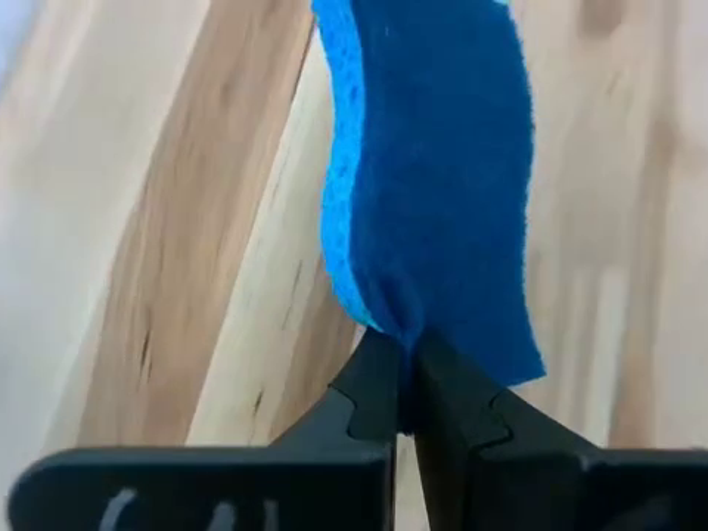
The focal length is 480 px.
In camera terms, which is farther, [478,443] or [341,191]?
[341,191]

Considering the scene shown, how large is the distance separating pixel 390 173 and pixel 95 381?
12.7 centimetres

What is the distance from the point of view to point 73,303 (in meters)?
0.169

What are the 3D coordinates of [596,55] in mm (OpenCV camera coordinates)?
(99, -85, 191)

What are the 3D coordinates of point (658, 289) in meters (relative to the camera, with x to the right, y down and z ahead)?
(0.109, 0.009, 0.167)

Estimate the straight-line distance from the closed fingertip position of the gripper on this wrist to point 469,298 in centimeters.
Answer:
2.2

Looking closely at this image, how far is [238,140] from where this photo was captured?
182 mm

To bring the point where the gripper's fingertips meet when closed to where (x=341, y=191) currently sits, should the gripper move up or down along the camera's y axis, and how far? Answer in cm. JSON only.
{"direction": "up", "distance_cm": 3.7}

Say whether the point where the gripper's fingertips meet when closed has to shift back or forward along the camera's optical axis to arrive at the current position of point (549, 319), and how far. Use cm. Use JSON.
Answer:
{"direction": "forward", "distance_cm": 5.6}

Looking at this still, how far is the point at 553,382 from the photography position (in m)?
0.160

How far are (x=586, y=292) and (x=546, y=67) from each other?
0.302 feet

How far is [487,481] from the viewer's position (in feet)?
0.186

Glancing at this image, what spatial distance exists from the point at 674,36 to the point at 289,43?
15.9cm

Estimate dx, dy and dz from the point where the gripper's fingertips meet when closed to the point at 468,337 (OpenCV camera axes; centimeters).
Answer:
(1.6, -0.2, 0.9)

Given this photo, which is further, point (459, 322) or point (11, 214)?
point (11, 214)

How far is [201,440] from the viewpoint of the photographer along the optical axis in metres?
0.158

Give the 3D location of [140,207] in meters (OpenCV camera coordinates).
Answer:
(-0.078, -0.021, 0.176)

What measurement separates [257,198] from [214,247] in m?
0.024

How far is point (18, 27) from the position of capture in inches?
7.63

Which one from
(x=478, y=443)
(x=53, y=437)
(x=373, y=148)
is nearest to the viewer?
(x=478, y=443)

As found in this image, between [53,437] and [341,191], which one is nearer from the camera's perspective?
[341,191]

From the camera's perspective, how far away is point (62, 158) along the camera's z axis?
18.1 centimetres

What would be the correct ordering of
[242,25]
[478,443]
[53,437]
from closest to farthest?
1. [478,443]
2. [53,437]
3. [242,25]

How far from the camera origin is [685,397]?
158 mm

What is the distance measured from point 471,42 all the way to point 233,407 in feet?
0.425

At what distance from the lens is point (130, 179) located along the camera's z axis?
17.9 cm

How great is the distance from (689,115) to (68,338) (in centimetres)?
24.7
